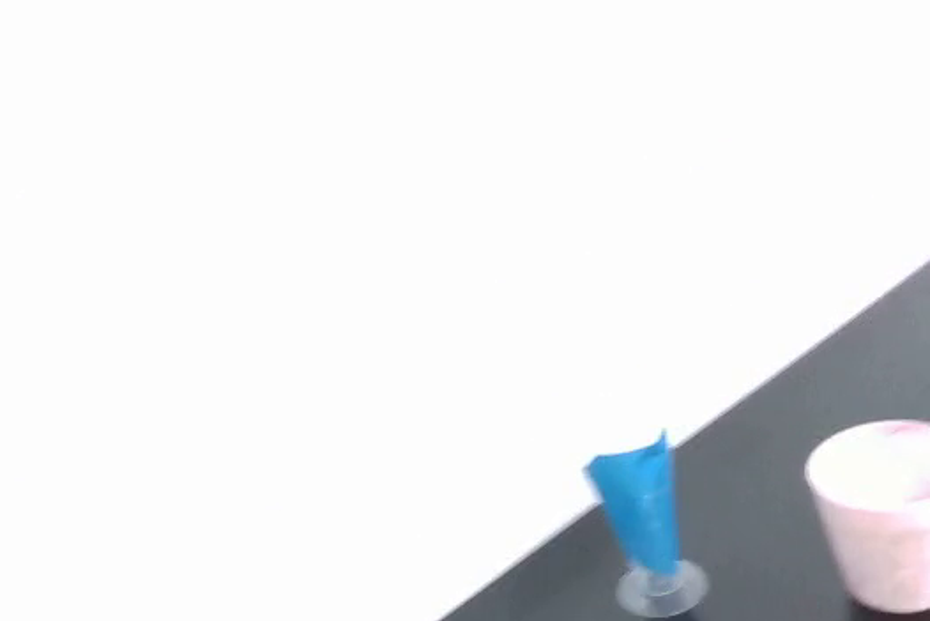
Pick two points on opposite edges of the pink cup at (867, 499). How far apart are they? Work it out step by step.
Real span ≈ 9.8 cm
Edges: (867, 423), (867, 605)
Span in pixels = 605 − 423 = 182 px
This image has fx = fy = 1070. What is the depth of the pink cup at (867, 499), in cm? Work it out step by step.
Depth = focal length × real span ÷ span in pixels = 1070 × 9.8 ÷ 182 = 57.6 cm
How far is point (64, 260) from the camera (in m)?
0.505
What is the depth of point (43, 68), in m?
0.471
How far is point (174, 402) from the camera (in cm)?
55.9
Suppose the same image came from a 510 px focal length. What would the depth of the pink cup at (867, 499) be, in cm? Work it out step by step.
Depth = focal length × real span ÷ span in pixels = 510 × 9.8 ÷ 182 = 27.5 cm
